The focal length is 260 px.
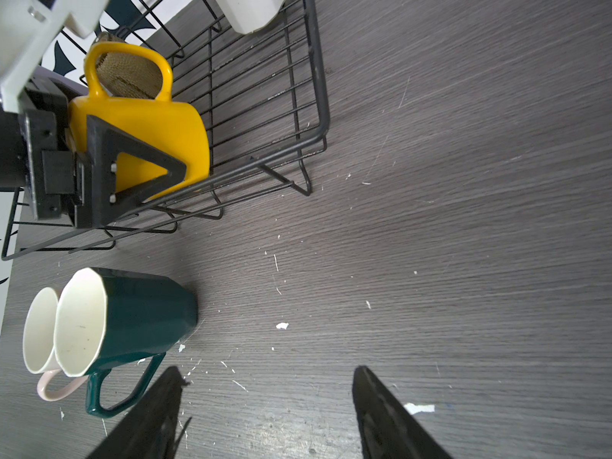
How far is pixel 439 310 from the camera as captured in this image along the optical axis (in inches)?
7.97

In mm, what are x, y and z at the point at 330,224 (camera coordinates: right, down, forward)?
(20, -4, 245)

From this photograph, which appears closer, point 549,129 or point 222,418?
point 549,129

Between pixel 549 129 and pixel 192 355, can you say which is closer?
pixel 549 129

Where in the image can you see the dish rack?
[318, 100]

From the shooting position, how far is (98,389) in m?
0.189

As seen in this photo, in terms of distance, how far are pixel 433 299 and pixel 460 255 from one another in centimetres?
3.5

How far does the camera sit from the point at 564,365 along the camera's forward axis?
0.576 feet

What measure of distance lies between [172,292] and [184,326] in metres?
0.037

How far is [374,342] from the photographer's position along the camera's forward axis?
8.38 inches

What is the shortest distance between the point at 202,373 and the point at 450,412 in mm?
225

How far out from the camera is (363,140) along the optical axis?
0.820 ft

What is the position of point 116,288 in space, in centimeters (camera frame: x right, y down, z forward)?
(-16.0, 4.7, 19.5)

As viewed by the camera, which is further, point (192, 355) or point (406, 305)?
point (192, 355)

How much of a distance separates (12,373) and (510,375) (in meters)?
0.788

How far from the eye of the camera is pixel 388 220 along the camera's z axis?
0.228 m

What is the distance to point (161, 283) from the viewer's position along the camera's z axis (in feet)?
0.813

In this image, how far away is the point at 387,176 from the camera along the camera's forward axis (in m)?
0.235
